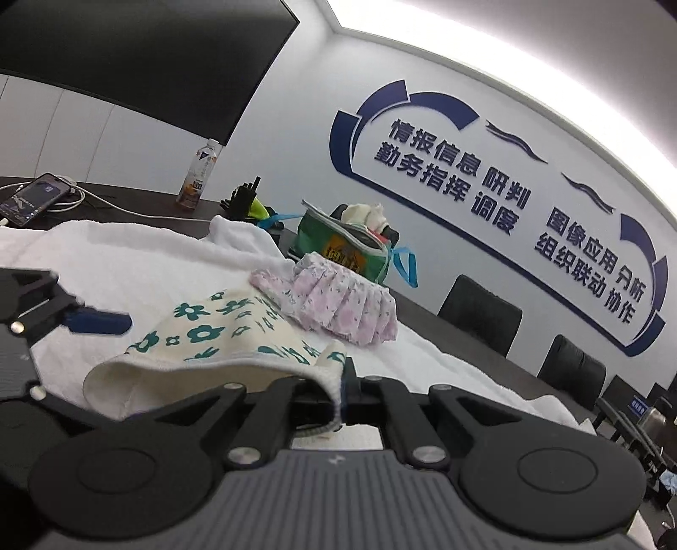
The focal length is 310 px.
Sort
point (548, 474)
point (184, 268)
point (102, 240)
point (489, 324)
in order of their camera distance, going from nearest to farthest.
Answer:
point (548, 474) → point (102, 240) → point (184, 268) → point (489, 324)

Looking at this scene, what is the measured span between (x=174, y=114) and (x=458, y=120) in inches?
93.17

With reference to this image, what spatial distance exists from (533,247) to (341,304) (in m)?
2.55

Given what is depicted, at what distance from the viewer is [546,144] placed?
2204mm

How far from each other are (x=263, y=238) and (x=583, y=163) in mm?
3011

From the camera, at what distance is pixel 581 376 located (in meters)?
1.35

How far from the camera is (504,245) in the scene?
2.45m

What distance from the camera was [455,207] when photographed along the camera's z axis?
2540 mm

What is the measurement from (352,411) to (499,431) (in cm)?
4.6

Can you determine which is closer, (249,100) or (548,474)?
(548,474)

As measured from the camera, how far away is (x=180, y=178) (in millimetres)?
2233

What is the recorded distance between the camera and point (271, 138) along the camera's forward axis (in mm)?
2903

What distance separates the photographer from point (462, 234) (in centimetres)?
255.0

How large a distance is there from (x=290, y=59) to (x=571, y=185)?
2886 mm

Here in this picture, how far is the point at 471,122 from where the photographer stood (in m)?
2.39

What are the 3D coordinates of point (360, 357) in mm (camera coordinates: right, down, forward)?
(32, 105, 481)

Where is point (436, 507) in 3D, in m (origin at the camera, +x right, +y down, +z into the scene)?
(0.016, 0.036, 0.042)

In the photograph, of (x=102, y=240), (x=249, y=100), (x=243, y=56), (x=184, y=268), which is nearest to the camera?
(x=102, y=240)

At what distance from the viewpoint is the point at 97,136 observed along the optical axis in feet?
4.49

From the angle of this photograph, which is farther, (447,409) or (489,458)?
(447,409)

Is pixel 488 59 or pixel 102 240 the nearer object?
pixel 102 240

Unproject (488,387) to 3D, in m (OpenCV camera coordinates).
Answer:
(0.333, 0.218, 0.629)

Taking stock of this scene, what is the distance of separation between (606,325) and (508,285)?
3.848 feet
